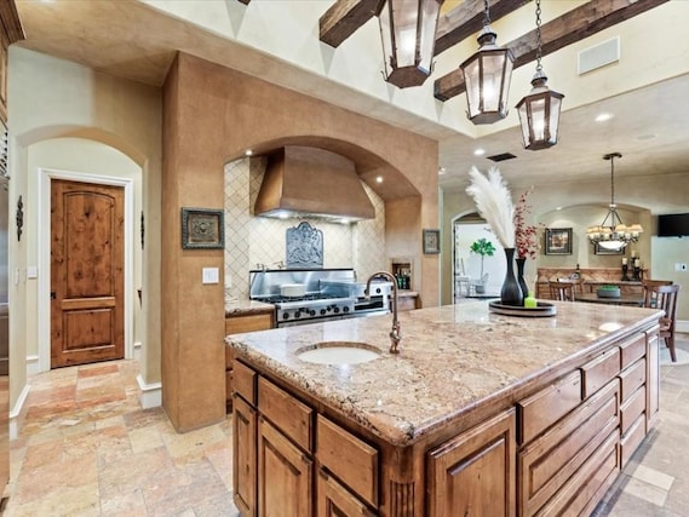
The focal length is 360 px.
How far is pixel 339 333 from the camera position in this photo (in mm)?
1918

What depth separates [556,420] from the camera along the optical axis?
1479mm

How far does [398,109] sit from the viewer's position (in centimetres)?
375

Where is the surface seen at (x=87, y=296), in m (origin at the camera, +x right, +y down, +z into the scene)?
(-3.23, 0.47, 4.54)

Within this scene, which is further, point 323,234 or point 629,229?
point 629,229

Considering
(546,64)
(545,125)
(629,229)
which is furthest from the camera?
(629,229)

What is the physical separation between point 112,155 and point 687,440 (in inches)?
254

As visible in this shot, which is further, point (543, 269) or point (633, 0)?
point (543, 269)

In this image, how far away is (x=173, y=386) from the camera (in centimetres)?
281

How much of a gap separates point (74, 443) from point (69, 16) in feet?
9.65

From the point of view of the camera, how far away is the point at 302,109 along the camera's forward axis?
3441 mm

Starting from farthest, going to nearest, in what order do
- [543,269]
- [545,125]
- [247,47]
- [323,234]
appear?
[543,269]
[323,234]
[247,47]
[545,125]

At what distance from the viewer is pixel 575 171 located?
6464 mm

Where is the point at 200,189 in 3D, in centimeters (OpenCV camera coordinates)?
(-114, -55, 284)

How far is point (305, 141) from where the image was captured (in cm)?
379

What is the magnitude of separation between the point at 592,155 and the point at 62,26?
253 inches

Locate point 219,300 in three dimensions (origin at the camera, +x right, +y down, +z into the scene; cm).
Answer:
(-102, 35, 294)

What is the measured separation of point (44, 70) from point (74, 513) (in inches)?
121

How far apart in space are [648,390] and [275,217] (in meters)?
3.72

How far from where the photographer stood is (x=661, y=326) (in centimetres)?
439

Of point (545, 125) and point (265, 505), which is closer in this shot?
point (265, 505)

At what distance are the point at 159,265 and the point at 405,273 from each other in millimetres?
3056

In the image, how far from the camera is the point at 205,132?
9.36 feet
